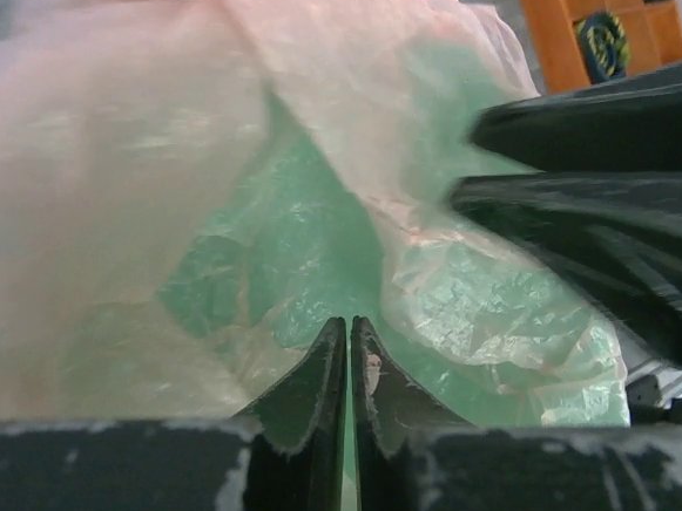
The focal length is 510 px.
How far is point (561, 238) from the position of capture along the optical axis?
0.415 ft

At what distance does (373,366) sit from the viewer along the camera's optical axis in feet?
0.341

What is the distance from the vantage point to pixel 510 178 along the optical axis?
0.128m

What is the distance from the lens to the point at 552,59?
57.9 centimetres

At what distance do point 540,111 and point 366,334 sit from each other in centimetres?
7.4

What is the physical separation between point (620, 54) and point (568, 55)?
0.249ft

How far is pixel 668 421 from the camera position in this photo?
51.9cm

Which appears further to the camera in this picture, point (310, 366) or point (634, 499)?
point (310, 366)

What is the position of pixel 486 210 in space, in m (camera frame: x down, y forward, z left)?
(-0.012, 0.132, -0.038)

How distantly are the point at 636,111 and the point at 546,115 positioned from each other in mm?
21

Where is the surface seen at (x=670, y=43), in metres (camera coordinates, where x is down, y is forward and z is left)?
(-0.287, 0.674, -0.446)

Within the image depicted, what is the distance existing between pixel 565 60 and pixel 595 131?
1.678 feet

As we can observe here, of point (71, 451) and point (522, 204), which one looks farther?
point (522, 204)

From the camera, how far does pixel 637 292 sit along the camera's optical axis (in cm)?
12.3

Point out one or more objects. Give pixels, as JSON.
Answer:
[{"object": "bag", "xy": [83, 217]}]

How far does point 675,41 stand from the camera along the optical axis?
0.675 metres

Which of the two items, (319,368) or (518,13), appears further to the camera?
(518,13)

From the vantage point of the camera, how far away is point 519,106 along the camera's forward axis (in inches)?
5.41
